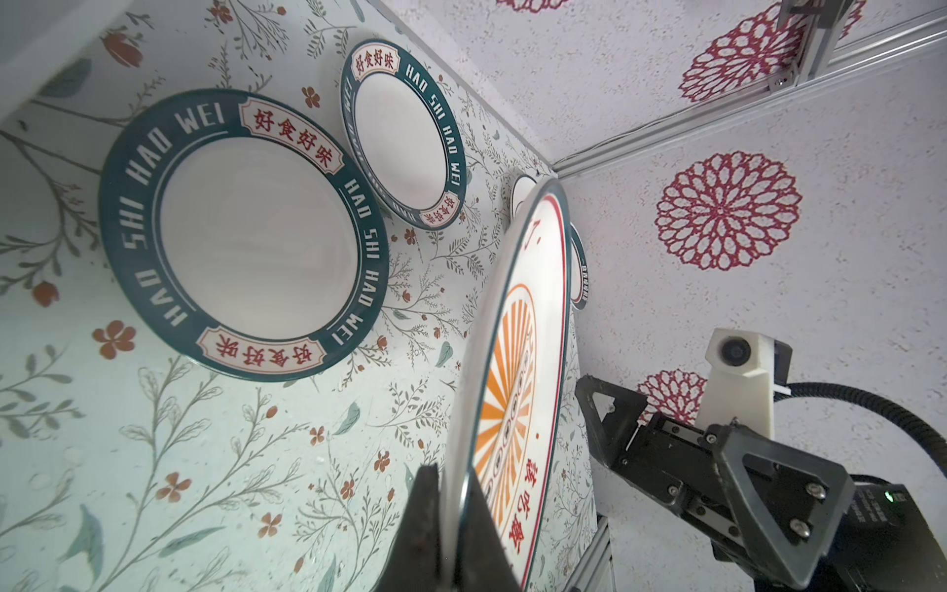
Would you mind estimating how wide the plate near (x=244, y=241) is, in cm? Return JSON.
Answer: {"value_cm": 17.5}
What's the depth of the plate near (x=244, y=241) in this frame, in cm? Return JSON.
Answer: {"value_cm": 21.9}
